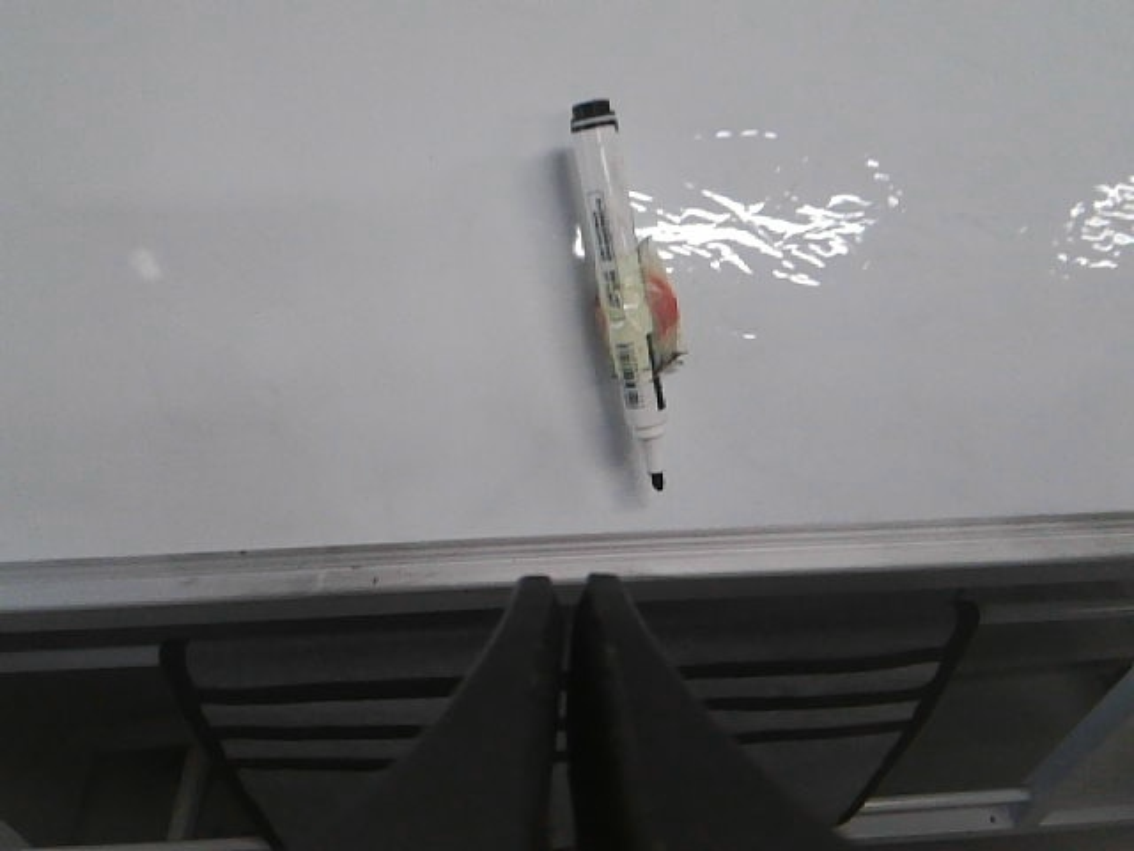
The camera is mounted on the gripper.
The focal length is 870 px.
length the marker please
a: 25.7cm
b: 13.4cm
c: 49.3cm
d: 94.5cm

b

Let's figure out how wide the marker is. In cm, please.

1.6cm.

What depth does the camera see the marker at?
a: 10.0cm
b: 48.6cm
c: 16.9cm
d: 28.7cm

d

